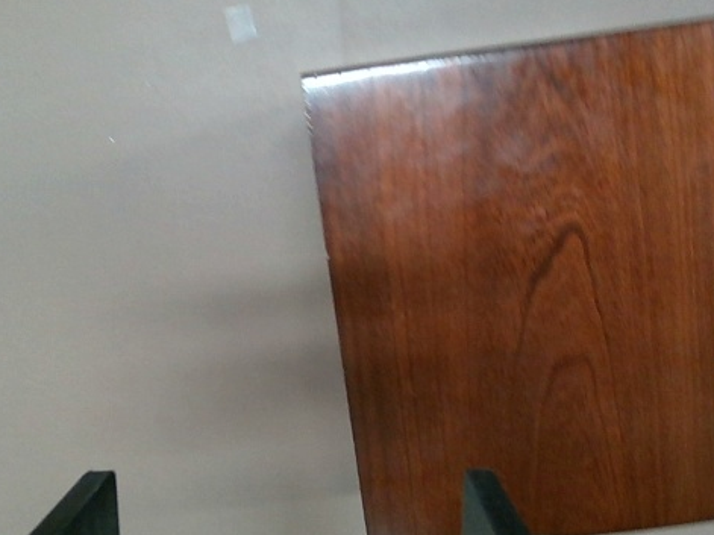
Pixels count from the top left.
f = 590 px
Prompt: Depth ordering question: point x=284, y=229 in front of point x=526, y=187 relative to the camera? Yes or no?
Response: No

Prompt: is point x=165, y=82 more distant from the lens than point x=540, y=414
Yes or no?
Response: Yes

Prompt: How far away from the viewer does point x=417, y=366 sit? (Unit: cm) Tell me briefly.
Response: It's roughly 39.3 cm from the lens.

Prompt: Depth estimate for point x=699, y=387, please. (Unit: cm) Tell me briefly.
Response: Approximately 40.6 cm.

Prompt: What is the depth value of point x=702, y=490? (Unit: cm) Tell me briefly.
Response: It's 42.5 cm away.

